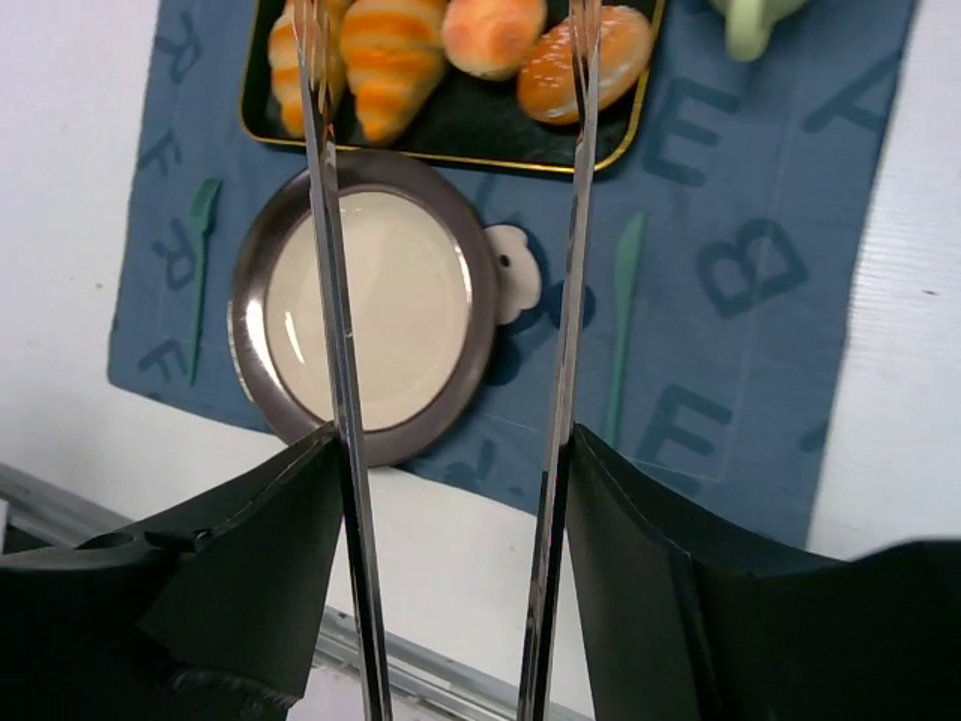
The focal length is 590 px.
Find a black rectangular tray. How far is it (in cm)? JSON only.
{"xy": [448, 131], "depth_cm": 41.0}
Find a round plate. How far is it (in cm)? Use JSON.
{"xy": [382, 184], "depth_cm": 41.2}
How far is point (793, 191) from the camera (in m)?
0.33
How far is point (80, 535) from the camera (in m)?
0.56
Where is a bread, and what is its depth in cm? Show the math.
Position in the image: (491, 36)
Opposite edges: (443, 39), (538, 39)
Apparent size = 538 - 443 = 95 px
Actual size ≈ 6.2 cm
Depth = focal length × actual size / apparent size = 590 × 6.2 / 95 = 38.5 cm
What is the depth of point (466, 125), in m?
0.41
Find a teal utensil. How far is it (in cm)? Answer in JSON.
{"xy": [628, 251], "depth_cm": 36.4}
